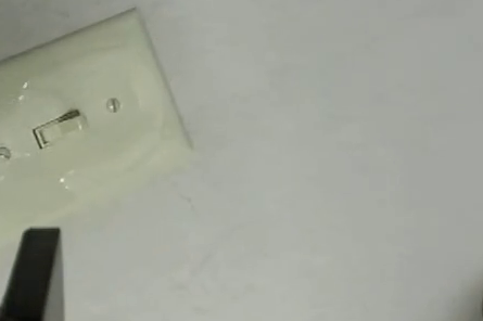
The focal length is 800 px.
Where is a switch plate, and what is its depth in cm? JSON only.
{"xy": [127, 131], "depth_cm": 40.1}
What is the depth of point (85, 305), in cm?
39.8
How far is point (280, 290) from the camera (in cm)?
43.5
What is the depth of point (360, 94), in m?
0.450
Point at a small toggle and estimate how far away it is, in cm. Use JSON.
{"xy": [59, 129], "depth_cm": 38.9}
